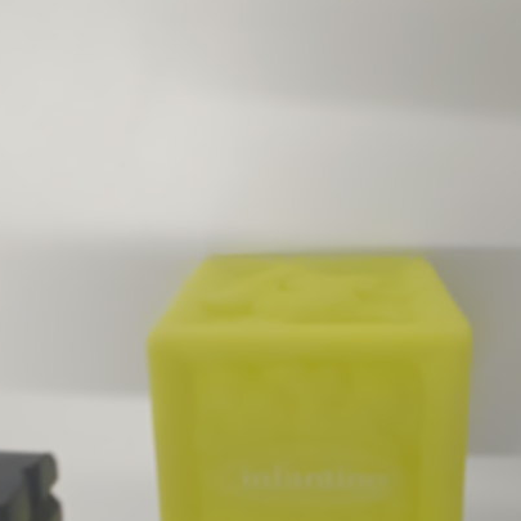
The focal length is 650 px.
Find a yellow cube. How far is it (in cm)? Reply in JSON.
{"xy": [311, 374], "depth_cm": 10.7}
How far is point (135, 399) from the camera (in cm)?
16.4
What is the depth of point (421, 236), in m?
0.153
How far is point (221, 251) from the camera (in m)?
0.155
